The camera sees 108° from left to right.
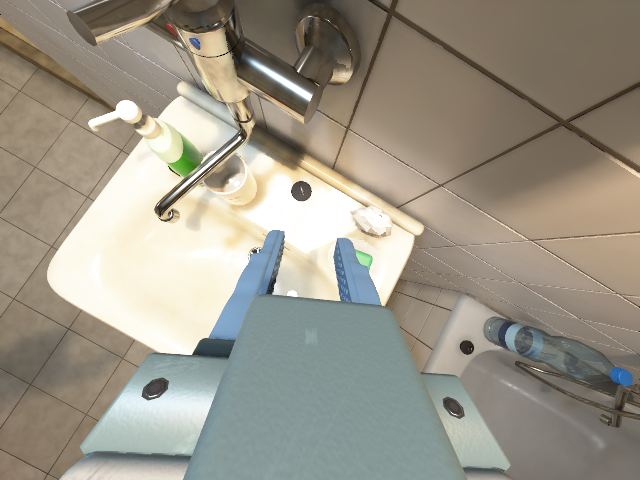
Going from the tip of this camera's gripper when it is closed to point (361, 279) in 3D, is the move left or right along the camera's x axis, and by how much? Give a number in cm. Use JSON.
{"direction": "right", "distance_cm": 2.9}

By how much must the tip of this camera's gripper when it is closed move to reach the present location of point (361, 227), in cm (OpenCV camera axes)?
(8.6, -2.7, 26.8)

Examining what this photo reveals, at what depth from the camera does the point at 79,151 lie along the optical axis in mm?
1237

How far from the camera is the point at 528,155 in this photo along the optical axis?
0.694 ft

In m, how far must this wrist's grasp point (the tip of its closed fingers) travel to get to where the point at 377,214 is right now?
0.260

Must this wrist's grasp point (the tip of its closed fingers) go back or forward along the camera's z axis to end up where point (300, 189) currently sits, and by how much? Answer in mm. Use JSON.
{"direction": "forward", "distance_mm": 279}

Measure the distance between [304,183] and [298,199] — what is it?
3.4 cm

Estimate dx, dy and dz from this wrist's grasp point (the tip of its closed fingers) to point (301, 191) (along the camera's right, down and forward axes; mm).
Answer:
(-28, -97, 280)

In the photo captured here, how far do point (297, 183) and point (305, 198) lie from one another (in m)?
0.033

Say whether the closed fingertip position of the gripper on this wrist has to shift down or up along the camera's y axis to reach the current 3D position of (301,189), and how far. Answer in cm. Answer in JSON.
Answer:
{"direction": "up", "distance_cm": 9.8}

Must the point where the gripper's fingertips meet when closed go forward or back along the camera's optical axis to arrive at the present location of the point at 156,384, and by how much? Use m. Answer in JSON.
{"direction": "back", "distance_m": 0.119}

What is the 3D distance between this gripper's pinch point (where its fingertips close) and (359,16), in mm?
182

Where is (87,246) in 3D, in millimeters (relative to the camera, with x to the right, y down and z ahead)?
(-422, 12, 420)

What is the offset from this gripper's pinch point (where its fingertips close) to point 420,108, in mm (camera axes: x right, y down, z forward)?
(106, -132, 59)

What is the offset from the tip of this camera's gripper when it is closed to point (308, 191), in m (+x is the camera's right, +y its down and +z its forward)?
(-0.015, -0.097, 0.282)

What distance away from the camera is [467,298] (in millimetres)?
790

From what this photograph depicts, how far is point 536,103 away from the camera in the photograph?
0.564ft

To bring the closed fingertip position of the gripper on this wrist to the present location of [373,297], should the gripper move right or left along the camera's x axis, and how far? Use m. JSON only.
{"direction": "right", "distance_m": 0.032}

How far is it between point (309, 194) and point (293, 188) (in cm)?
3.3

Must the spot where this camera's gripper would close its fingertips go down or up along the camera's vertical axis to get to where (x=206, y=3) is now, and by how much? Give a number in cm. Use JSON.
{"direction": "up", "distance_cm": 15.3}
